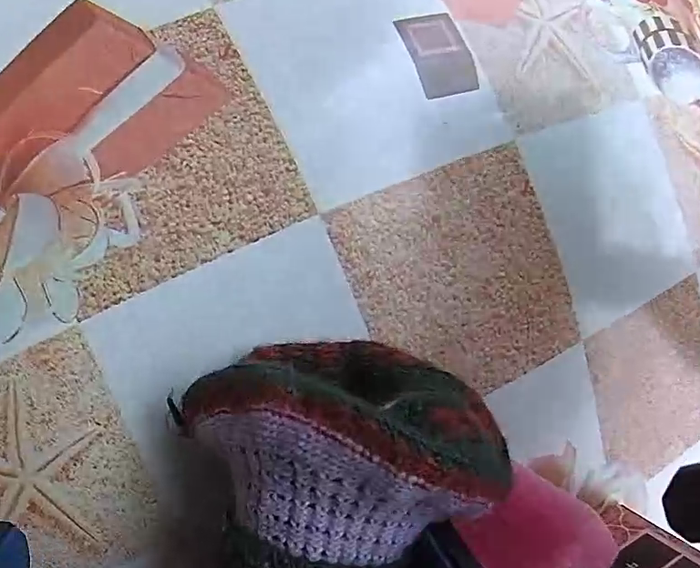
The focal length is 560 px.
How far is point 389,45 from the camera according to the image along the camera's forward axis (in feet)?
0.493

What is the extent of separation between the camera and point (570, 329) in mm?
168

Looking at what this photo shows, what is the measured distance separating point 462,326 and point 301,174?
6.0 centimetres

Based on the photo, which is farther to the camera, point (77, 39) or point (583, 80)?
point (583, 80)

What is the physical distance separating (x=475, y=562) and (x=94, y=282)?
0.107m

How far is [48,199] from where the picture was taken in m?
0.124

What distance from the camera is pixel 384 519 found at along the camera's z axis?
0.095 meters

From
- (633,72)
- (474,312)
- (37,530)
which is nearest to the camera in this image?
(37,530)

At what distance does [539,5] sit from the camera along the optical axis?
0.166 m

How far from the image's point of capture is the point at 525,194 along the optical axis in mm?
163

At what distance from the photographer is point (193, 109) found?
0.135 meters

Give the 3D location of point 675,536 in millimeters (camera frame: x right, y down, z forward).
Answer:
(112, 73, 148)

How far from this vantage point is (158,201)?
132mm

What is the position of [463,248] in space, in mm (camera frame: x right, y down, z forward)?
(32, -11, 156)

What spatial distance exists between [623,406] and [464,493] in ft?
0.366

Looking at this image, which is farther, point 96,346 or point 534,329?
point 534,329

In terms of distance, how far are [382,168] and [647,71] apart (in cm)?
12.3

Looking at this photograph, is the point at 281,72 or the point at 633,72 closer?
the point at 281,72

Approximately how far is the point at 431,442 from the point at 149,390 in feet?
0.242

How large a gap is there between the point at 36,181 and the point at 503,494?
5.07 inches

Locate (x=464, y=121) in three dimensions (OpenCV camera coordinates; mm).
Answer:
(35, -47, 157)

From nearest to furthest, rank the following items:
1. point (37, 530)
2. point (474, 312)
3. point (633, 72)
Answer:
point (37, 530) → point (474, 312) → point (633, 72)

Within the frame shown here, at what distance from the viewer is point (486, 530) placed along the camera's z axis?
5.09 inches
